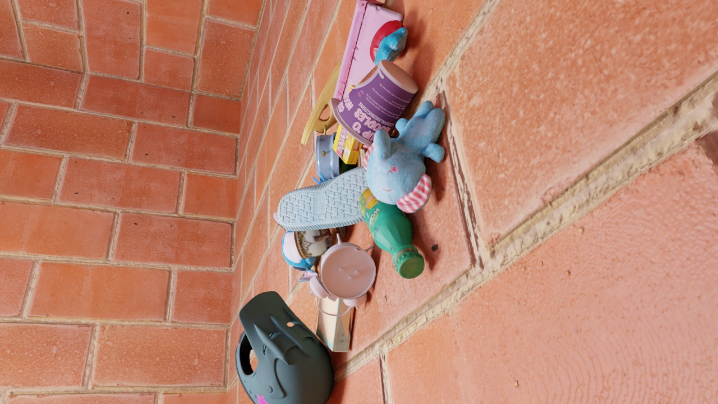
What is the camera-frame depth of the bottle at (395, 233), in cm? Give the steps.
Edges: (367, 189), (412, 278)
True span parallel to the image plane ~ 16.8 cm
Apparent span = sqrt((412 - 367)**2 + (278 - 189)**2) = 100 px
Focal length ~ 510 px
Depth = focal length * true span / apparent span = 510 * 16.8 / 100 = 85.7 cm
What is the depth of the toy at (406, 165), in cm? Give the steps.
Edges: (428, 100), (389, 204)
True span parallel to the image plane ~ 17.9 cm
Apparent span = sqrt((428 - 389)**2 + (204 - 100)**2) = 111 px
Depth = focal length * true span / apparent span = 510 * 17.9 / 111 = 82.2 cm
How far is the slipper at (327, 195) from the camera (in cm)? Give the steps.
Edges: (275, 221), (368, 186)
True span parallel to the image plane ~ 20.1 cm
Apparent span = sqrt((368 - 275)**2 + (221 - 186)**2) = 99 px
Depth = focal length * true span / apparent span = 510 * 20.1 / 99 = 103.5 cm
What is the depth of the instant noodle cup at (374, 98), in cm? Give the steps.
Edges: (342, 127), (411, 77)
True span parallel to the image plane ~ 15.2 cm
Apparent span = sqrt((411 - 342)**2 + (127 - 77)**2) = 85 px
Depth = focal length * true span / apparent span = 510 * 15.2 / 85 = 91.2 cm
